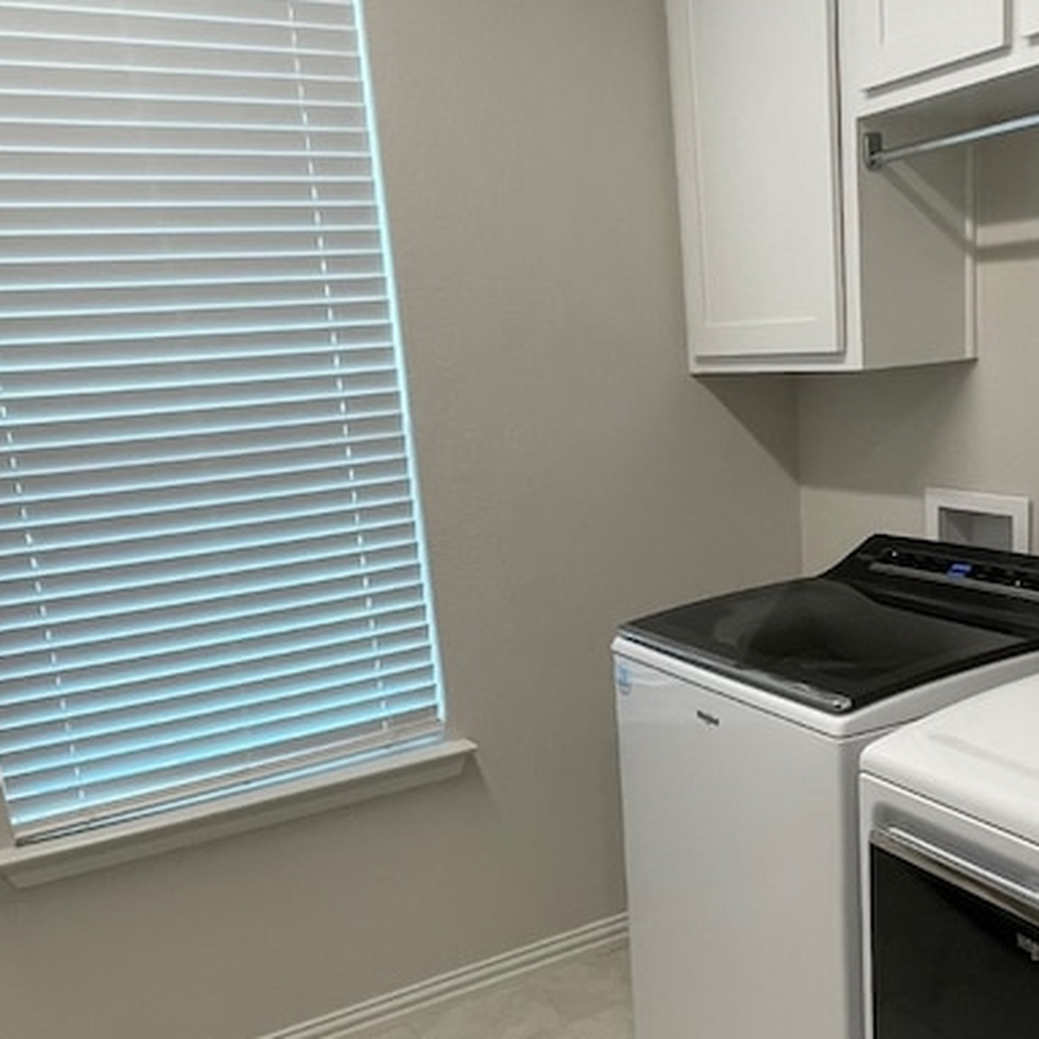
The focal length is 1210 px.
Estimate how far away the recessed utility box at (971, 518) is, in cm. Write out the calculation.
Endpoints: (926, 516), (1031, 526)
True size ≈ 20.5 cm
Size in pixels = sqrt((1031 - 926)^2 + (526 - 516)^2) = 105 px
Depth = focal length * true size / size in pixels = 1210 * 20.5 / 105 = 236.2 cm
